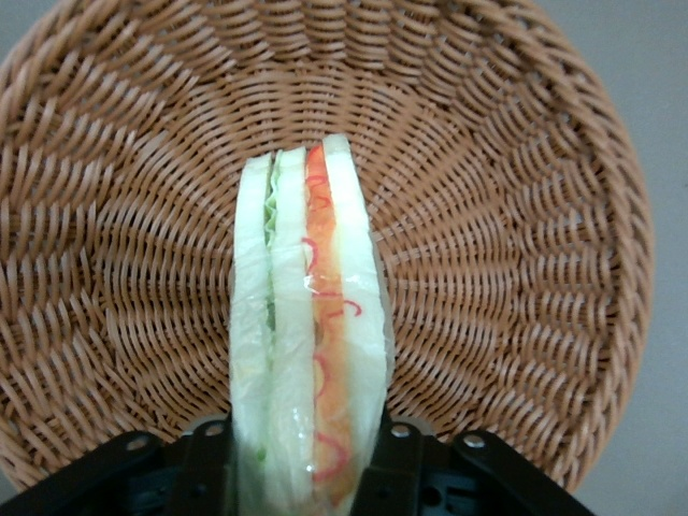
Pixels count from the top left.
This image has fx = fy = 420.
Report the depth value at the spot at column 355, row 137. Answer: 205 mm.
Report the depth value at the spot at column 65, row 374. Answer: 196 mm.
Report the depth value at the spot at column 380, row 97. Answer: 203 mm.
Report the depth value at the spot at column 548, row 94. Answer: 169 mm.
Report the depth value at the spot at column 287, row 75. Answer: 203 mm.
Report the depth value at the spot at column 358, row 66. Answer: 203 mm.
